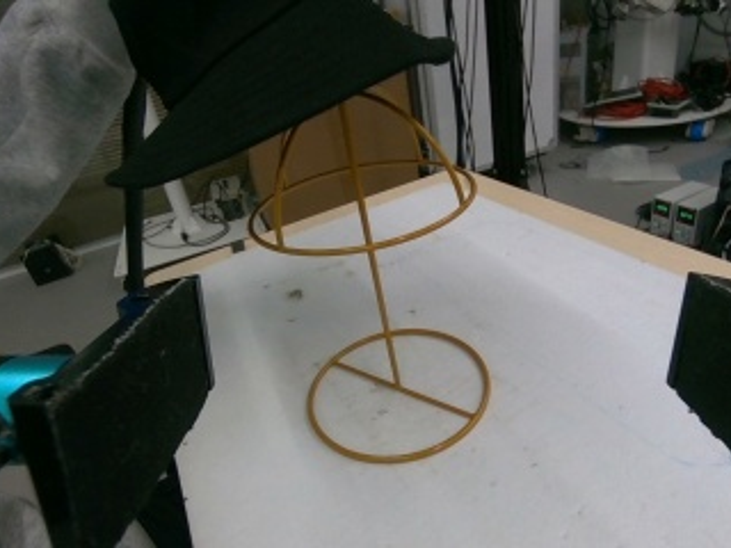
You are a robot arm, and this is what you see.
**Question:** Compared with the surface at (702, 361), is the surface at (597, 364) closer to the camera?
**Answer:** Nope

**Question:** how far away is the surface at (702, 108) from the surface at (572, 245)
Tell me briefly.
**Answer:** Straight line: 304.2 cm.

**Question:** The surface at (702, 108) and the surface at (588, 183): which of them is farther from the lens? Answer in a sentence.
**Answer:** The surface at (702, 108) sits farther back.

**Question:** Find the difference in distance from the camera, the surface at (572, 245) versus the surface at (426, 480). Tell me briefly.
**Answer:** 24.6 cm behind.

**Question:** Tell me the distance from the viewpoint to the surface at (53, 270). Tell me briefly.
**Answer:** Around 258.9 cm.

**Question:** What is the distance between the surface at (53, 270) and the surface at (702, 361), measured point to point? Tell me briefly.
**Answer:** approx 300.2 cm

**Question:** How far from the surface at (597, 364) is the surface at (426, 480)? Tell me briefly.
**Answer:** roughly 17.9 cm

